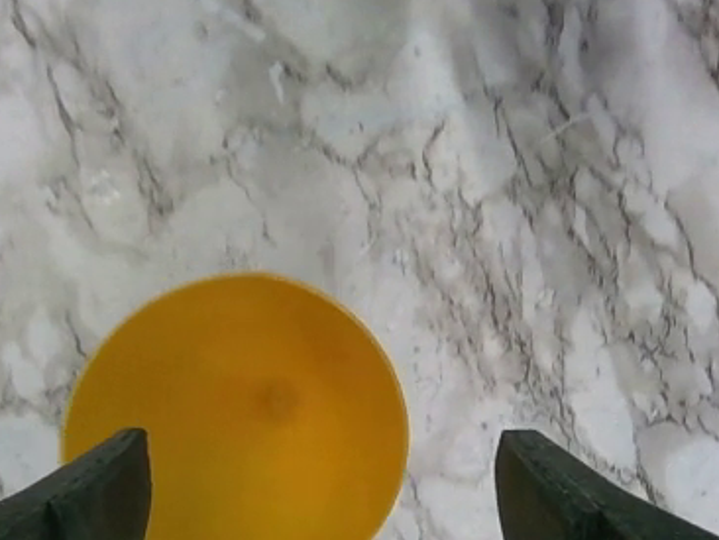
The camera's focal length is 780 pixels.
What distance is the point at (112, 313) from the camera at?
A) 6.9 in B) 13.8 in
B)
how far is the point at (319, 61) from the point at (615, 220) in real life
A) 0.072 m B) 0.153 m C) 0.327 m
B)
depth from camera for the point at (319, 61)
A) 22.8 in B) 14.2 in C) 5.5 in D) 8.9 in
B)
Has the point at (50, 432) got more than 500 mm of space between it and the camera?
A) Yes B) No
B)
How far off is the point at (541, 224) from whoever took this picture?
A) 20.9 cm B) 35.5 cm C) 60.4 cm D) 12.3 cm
B)
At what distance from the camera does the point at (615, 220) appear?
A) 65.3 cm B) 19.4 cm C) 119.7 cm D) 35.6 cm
D)
